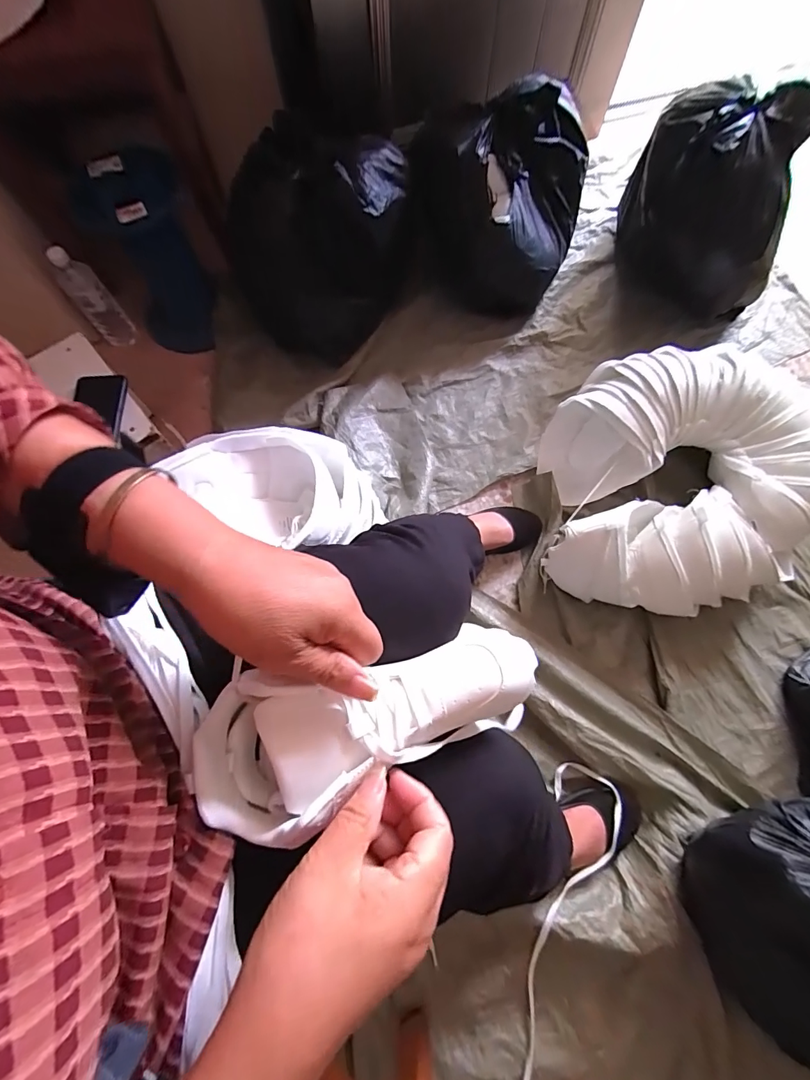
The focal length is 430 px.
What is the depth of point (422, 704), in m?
0.27
